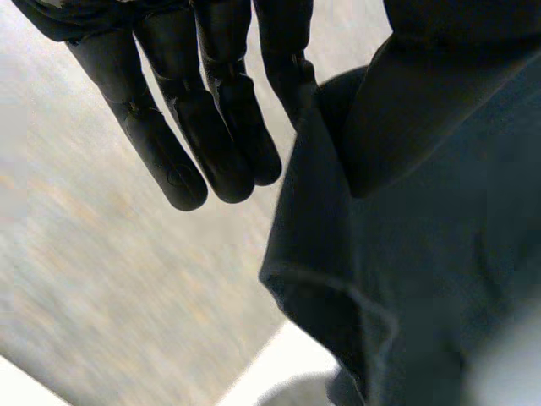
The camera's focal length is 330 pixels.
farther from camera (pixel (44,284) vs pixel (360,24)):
pixel (360,24)
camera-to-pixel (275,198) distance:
67.2 centimeters
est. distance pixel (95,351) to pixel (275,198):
44.4 centimeters
